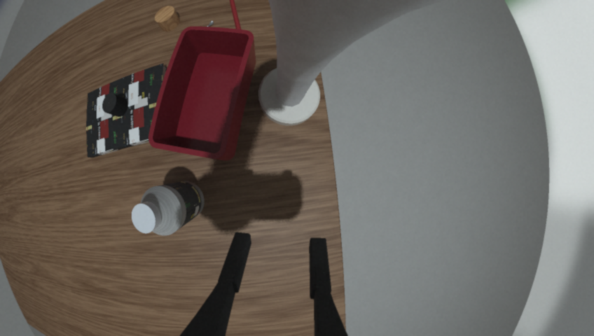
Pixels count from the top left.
The bottle at (167,208) closer than 39 centimetres to the lens?
Yes
Measure the pencil at (235,15) to the bottle at (167,208), straight line. Round it.
32 centimetres
From where this photo was taken, how far away is the cylinder at (115,105)? Round it.
23 centimetres
What depth would a depth sensor at the camera report for the pencil at (235,15)? Round it.
29 centimetres
Which has more distance from the camera: the point at (290,334) or the book at (136,115)?
The point at (290,334)
Is the point at (181,218) at a shallower depth than the point at (111,261)?
Yes
How far off is the book at (136,115) from the bin at (204,92)? Round it.
12 centimetres
